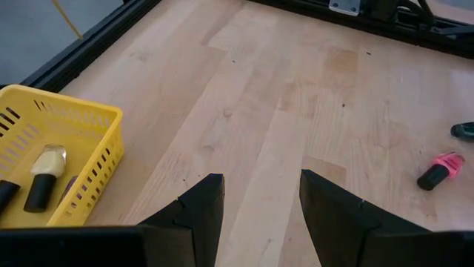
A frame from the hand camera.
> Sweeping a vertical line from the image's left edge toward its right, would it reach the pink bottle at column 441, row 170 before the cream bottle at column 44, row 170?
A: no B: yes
A
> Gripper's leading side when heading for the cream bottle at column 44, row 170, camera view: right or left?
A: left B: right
A
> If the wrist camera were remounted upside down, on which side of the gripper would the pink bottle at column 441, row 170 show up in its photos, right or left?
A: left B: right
A
